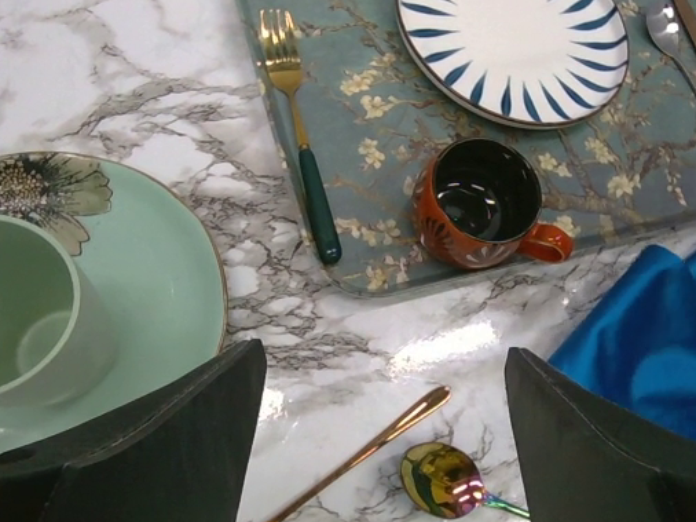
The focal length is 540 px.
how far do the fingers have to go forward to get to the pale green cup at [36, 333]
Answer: 3.8 in.
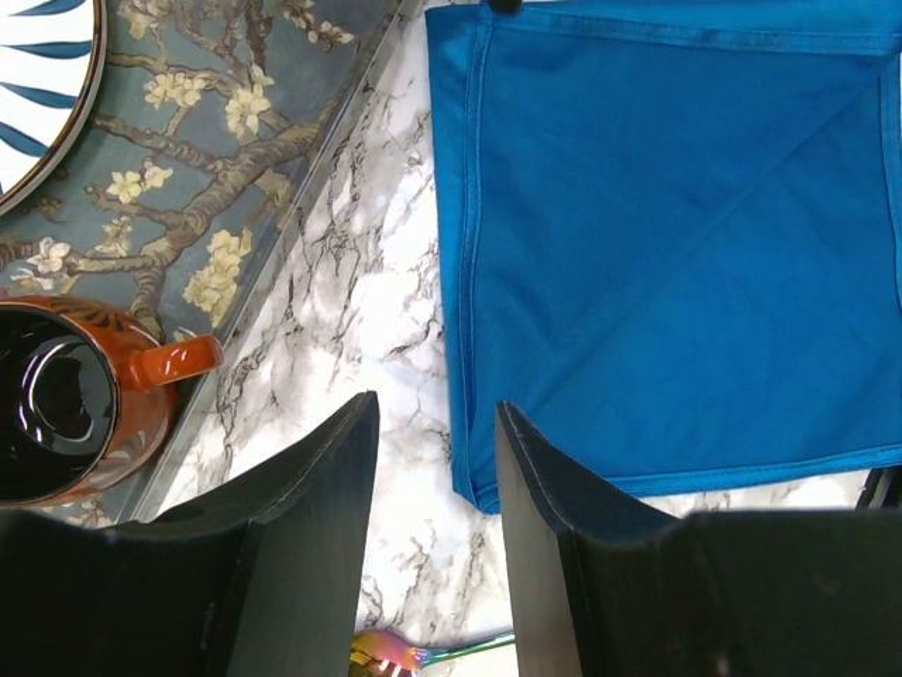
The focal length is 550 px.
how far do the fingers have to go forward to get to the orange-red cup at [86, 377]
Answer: 2.3 in.
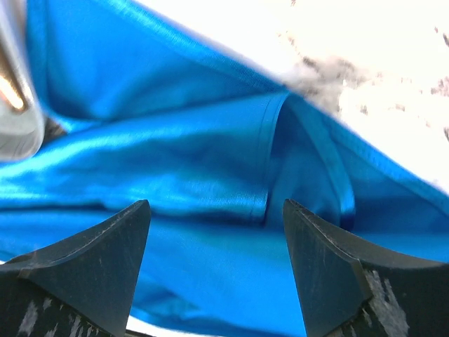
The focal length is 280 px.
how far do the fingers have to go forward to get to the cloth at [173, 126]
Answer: 1.1 in.
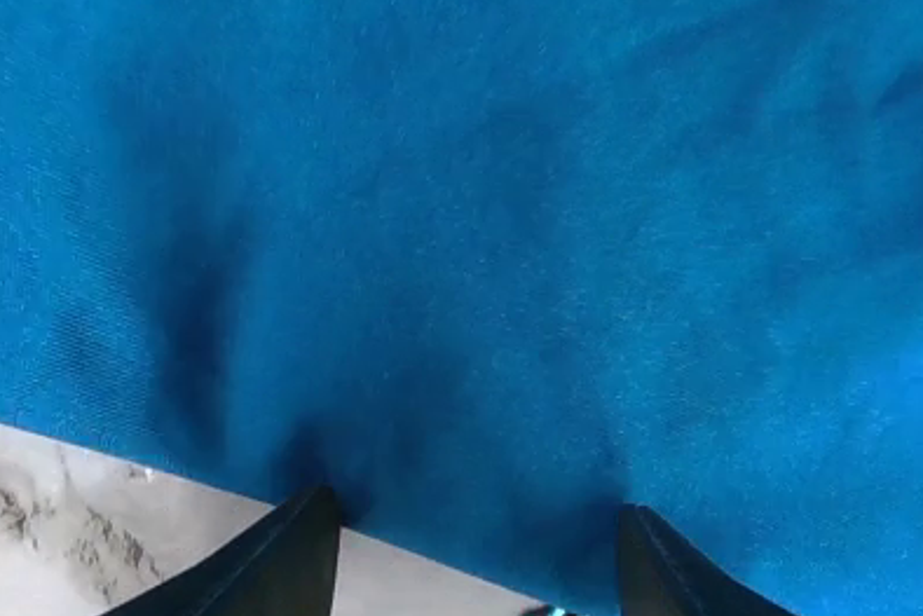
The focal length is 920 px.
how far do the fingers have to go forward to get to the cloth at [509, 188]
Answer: 1.2 in.
